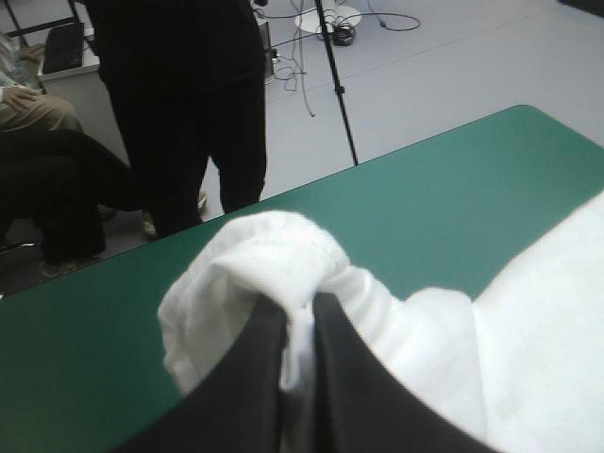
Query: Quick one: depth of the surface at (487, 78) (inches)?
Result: 96.4 in, roughly.
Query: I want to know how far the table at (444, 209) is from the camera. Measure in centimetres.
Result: The table at (444, 209) sits about 78.3 cm away.
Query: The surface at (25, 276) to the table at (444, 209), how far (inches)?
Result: Approximately 66.9 in.
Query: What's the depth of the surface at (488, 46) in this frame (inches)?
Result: Looks like 106.2 in.
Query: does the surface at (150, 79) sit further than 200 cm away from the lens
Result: no
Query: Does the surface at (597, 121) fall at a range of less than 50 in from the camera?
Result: no
